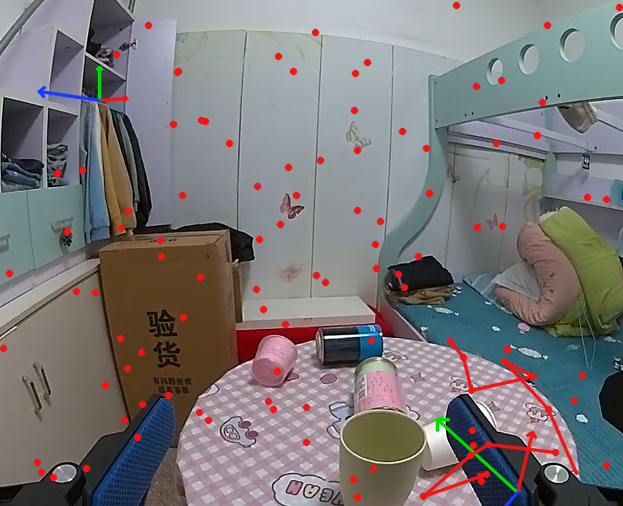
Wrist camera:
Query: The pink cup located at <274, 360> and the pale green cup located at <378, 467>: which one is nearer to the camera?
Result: the pale green cup
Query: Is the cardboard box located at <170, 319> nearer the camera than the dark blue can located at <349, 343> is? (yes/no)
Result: no
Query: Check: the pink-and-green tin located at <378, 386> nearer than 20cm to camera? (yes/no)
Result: no
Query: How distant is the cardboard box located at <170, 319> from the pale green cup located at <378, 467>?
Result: 105.9cm
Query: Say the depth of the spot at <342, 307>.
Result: 181.4cm
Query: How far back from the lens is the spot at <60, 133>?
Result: 109.1cm
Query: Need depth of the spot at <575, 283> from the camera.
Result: 132.4cm
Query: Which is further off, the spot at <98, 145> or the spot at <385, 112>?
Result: the spot at <385, 112>
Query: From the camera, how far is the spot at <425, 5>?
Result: 175.6cm
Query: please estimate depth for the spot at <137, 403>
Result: 121.6cm
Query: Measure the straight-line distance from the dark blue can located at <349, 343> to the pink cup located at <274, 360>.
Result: 13.8cm
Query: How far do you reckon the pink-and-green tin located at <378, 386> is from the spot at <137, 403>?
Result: 116.6cm
